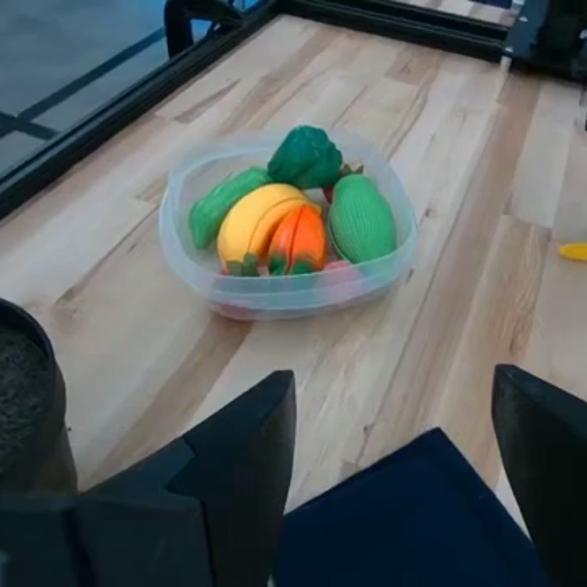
Would the tupperware at x=291, y=237 remain out ahead of the end effector after it moves 100mm forward?
yes
Is the gripper to the left of the tupperware at x=291, y=237 in the image?
no
